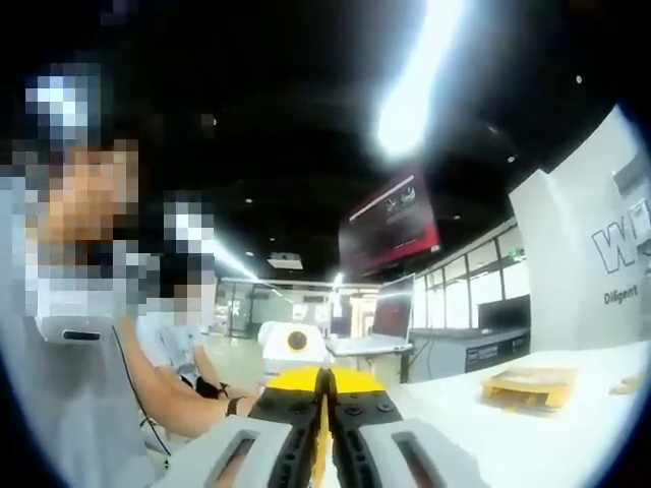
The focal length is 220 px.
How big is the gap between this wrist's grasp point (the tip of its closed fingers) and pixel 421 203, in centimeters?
68.4

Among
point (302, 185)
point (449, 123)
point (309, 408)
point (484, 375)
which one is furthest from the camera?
point (302, 185)

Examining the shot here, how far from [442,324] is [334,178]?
13.351ft

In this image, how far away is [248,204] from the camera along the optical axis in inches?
112.94

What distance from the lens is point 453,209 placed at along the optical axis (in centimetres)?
292.4

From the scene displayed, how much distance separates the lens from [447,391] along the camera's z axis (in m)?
0.481

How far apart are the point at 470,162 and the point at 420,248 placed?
7.602 feet

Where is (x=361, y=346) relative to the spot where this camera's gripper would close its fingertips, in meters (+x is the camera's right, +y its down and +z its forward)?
(0.121, 0.252, 0.637)

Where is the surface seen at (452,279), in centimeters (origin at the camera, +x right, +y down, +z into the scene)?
(288.9, 34.9, 439.3)

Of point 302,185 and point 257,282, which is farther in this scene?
point 257,282

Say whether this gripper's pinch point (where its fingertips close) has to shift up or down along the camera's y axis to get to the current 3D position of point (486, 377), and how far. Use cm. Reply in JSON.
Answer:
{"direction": "down", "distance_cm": 32.7}

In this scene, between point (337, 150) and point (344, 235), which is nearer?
point (344, 235)

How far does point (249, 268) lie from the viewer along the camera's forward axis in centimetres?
476.8

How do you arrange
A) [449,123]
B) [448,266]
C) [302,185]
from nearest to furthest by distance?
[449,123] → [302,185] → [448,266]

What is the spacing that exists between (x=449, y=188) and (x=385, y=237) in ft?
7.867

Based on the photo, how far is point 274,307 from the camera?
4.487 meters

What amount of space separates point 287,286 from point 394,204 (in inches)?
163.65

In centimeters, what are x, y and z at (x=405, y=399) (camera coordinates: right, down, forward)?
(21.9, 37.5, 49.0)

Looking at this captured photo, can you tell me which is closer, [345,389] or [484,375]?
[345,389]

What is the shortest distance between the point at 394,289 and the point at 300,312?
12.513ft

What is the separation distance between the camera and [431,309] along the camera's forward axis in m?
4.802

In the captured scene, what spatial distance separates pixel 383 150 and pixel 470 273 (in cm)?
332.0

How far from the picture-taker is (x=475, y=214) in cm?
293.6

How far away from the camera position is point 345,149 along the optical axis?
2088 millimetres

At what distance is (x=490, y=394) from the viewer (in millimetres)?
349

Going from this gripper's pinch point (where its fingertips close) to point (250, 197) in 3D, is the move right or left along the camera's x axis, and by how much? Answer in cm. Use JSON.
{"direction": "left", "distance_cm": 103.4}

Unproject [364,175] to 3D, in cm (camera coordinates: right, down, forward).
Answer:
(46.0, -105.7, 241.8)
